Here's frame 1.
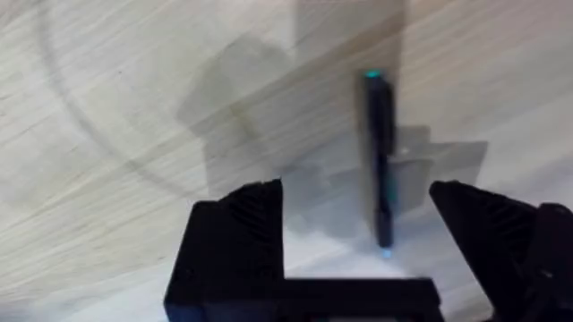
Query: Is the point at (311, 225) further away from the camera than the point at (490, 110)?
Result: yes
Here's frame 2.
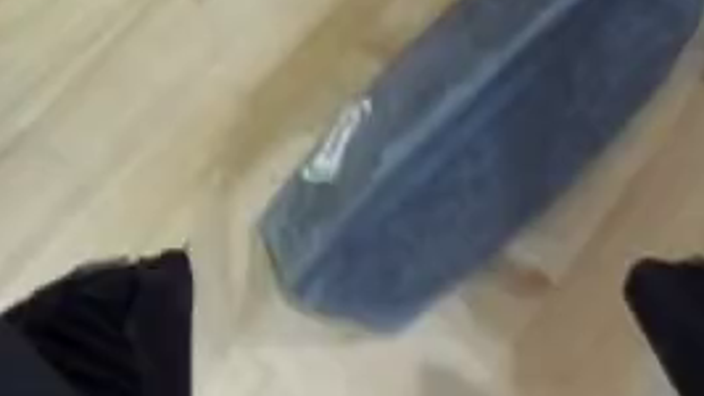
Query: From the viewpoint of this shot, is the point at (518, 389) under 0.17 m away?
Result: no
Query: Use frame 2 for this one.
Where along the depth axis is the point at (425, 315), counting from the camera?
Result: 0.419 m
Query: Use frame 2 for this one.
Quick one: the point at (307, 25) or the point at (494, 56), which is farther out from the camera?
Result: the point at (307, 25)
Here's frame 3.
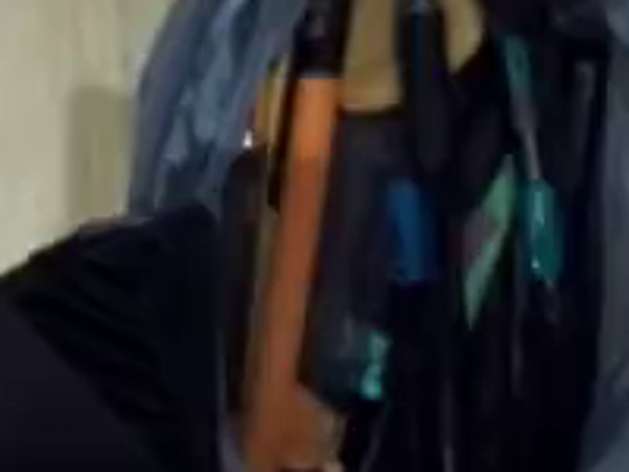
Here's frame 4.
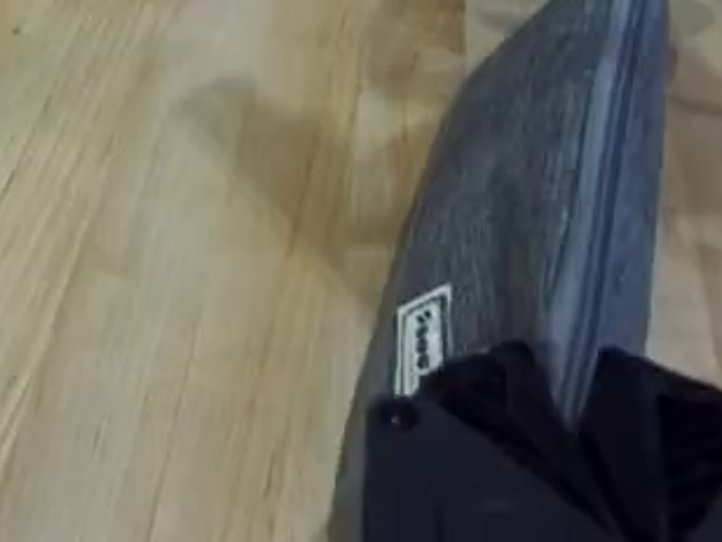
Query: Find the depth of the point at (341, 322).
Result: 0.293 m
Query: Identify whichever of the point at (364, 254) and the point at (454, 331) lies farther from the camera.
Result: the point at (364, 254)
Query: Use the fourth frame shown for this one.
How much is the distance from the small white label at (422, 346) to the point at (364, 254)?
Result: 0.088 m
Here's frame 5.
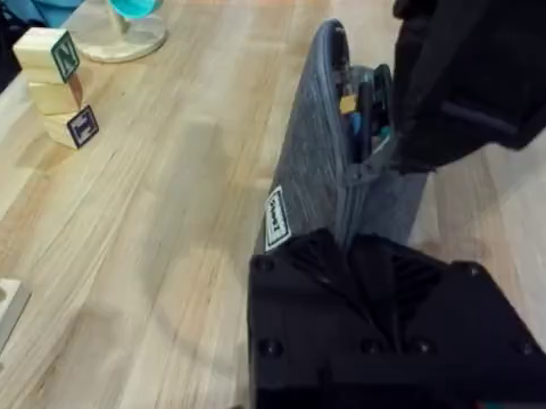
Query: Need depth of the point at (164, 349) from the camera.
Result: 0.241 m
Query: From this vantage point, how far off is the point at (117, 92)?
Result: 0.398 m
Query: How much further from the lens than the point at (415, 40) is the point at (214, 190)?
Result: 0.146 m
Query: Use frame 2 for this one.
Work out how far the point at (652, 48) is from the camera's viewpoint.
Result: 0.408 m
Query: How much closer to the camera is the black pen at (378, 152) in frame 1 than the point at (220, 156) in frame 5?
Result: 0.144 m
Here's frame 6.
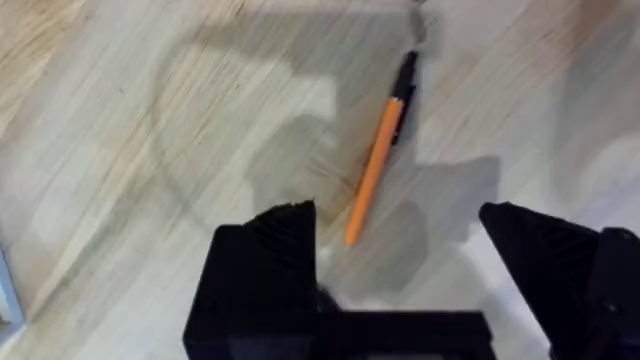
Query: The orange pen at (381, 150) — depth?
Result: 0.260 m
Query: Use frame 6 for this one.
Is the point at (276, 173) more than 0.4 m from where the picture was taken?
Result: no
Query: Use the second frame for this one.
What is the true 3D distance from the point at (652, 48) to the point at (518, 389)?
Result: 0.147 m
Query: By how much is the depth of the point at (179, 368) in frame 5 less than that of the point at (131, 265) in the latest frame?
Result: 0.059 m
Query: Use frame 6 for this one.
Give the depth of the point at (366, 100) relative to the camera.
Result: 0.260 m
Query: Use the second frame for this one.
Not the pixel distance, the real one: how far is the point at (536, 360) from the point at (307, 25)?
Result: 0.185 m
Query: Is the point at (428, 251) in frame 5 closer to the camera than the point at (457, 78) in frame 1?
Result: no
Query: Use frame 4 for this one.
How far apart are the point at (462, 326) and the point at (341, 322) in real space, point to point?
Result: 0.081 m
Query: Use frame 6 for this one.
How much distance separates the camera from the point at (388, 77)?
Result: 0.256 m
